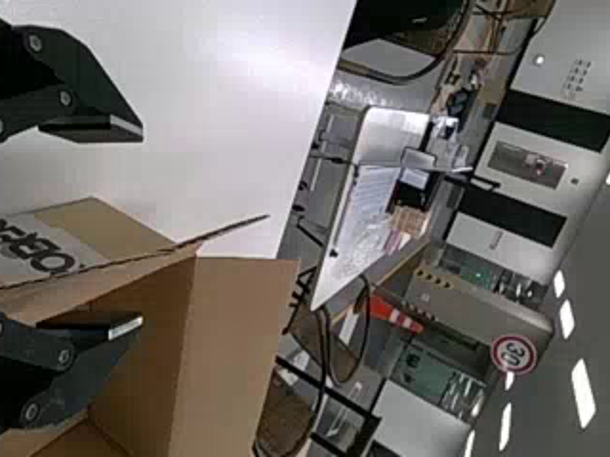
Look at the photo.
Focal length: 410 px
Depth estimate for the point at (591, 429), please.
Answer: Close to 4039 mm.
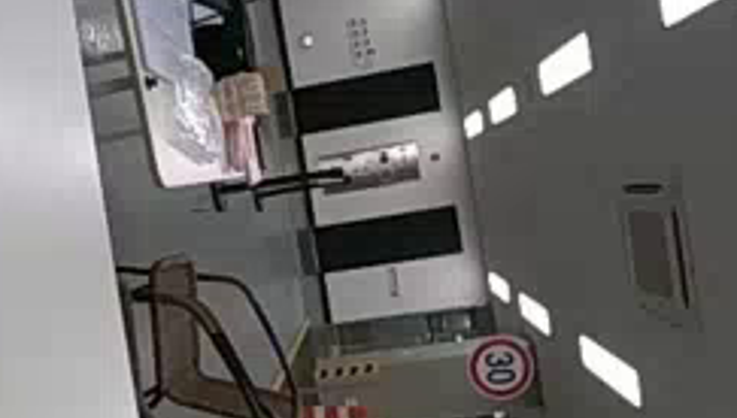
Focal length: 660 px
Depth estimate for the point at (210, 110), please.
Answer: Close to 1487 mm.
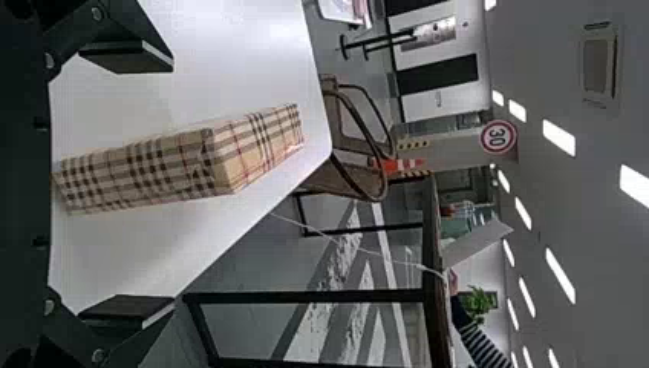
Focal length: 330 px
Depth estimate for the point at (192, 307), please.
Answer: Close to 1403 mm.
